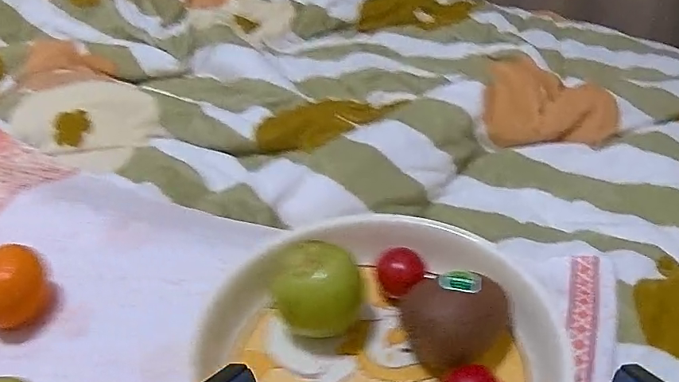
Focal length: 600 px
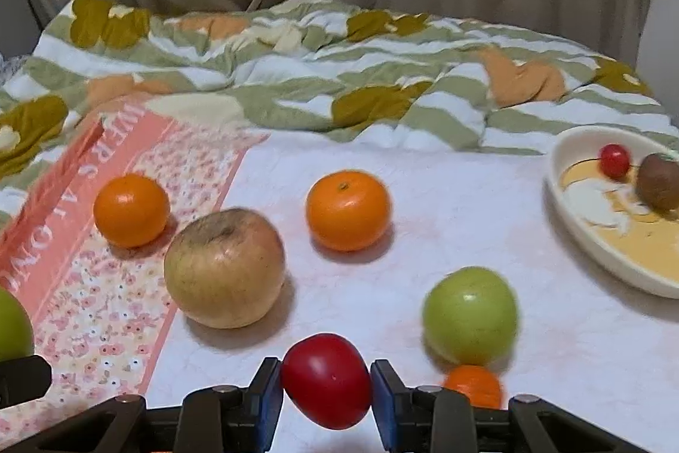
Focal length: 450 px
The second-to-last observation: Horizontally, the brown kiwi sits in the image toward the right.
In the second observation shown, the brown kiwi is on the right.
